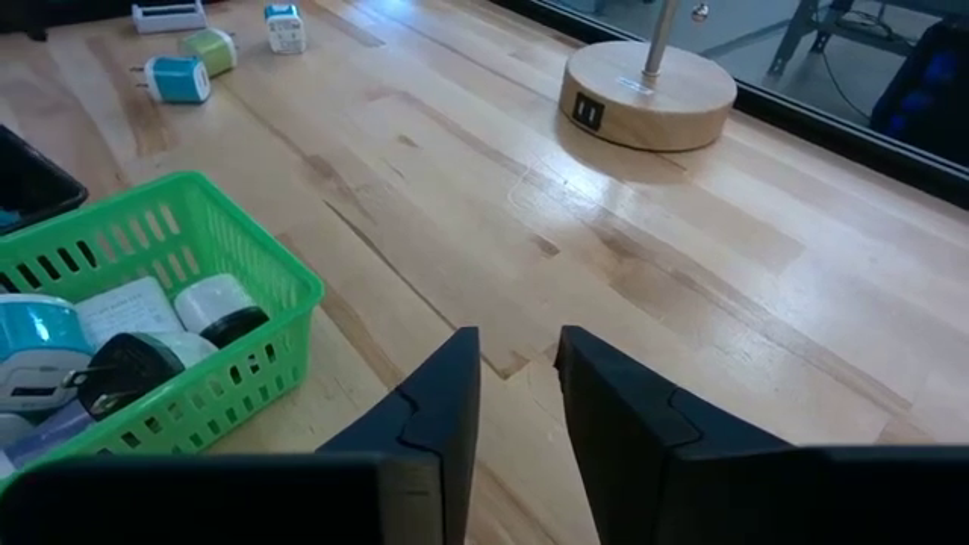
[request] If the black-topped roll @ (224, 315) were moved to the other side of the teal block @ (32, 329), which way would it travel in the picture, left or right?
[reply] left
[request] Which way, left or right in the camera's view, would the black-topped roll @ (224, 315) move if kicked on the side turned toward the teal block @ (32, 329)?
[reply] right
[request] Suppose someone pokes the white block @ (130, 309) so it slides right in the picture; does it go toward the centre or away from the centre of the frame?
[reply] toward the centre
